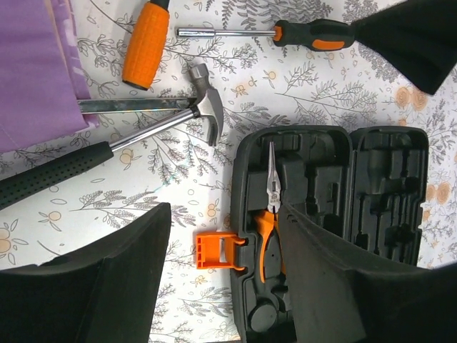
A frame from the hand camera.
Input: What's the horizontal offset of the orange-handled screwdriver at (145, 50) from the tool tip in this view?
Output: left: 6.1 centimeters
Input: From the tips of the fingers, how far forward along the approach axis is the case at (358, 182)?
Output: about 12.7 centimeters
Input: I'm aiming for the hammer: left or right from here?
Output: left
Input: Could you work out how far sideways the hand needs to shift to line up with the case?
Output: right: 16.0 centimeters
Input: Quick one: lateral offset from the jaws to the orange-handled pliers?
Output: right: 4.2 centimeters
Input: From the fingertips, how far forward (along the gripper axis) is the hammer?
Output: about 4.1 centimeters
